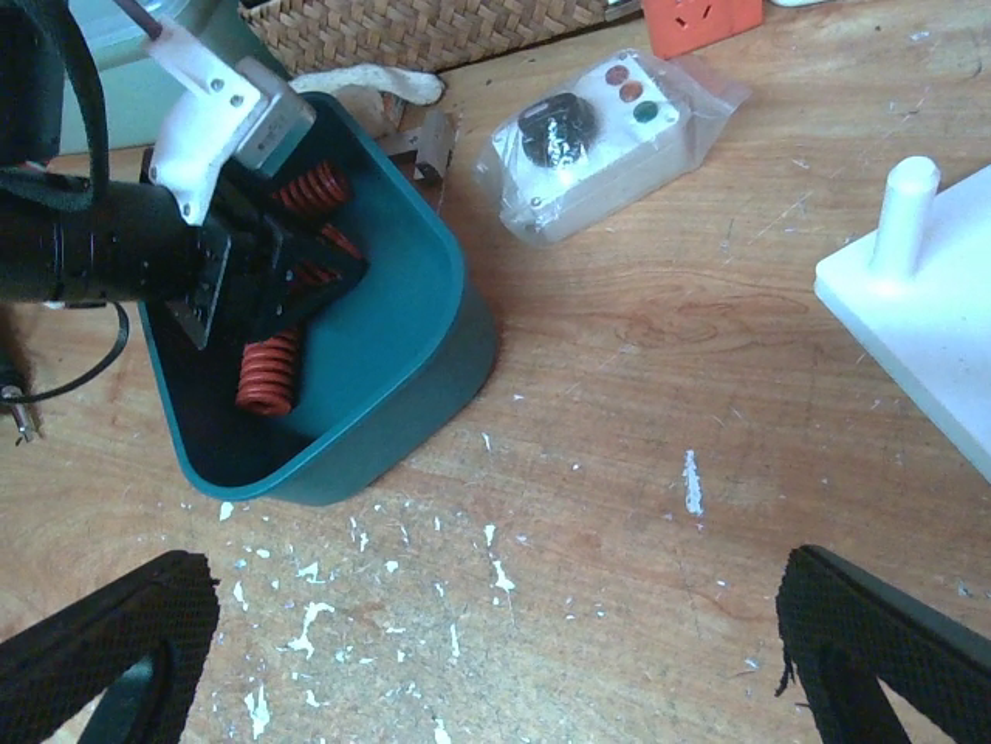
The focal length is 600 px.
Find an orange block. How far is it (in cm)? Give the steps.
Position in the image: (683, 27)
Edge pixels: (649, 29), (751, 29)
Size in the image = 751 - 649 = 102 px
True size ≈ 5.7 cm
Depth = focal length × true size / size in the image = 600 × 5.7 / 102 = 33.5 cm
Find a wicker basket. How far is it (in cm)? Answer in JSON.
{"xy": [312, 34], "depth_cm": 41.2}
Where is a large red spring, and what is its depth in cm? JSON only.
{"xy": [270, 363], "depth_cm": 33.7}
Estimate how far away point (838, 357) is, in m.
0.241
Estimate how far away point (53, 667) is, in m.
0.063
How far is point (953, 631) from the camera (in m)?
0.065
